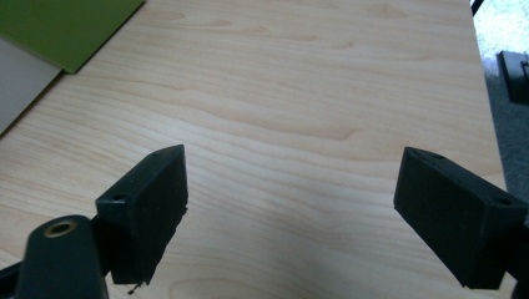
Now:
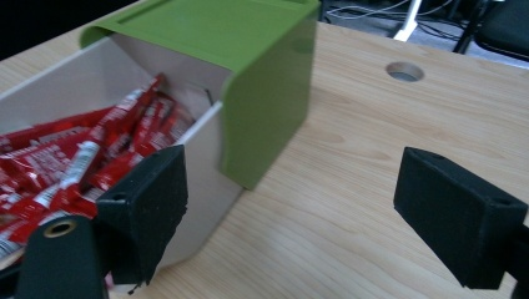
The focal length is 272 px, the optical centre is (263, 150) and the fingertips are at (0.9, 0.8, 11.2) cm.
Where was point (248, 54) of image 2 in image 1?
out of view
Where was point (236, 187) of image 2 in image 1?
[52, 70]
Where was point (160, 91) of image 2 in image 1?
out of view
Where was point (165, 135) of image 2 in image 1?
out of view
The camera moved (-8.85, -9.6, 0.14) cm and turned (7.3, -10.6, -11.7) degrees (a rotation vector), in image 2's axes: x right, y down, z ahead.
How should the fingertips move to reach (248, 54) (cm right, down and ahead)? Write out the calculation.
Same point in image 1: out of view, so can't triangulate
Estimated depth: about 16.8 cm
Right of the camera = (x - centre x) * depth / focal length = (248 - 263) * 16.8 / 272 = -0.9 cm
Down from the camera = (y - centre y) * depth / focal length = (54 - 150) * 16.8 / 272 = -5.9 cm
Offset = (right, down, depth) - fingertips = (-0.9, -5.9, 16.8) - (0.9, 0.8, 11.2) = (-1.8, -6.7, 5.6) cm
If I closed now, would that point be between the fingertips? no
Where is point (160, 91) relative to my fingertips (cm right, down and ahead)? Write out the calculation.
Same point in image 1: out of view, so can't triangulate
Estimated depth: about 26.2 cm
Right of the camera = (x - centre x) * depth / focal length = (160 - 263) * 26.2 / 272 = -9.9 cm
Down from the camera = (y - centre y) * depth / focal length = (91 - 150) * 26.2 / 272 = -5.7 cm
Offset = (right, down, depth) - fingertips = (-9.9, -5.7, 26.2) - (0.9, 0.8, 11.2) = (-10.8, -6.5, 15.0) cm
If I closed now, would that point be between the fingertips? no
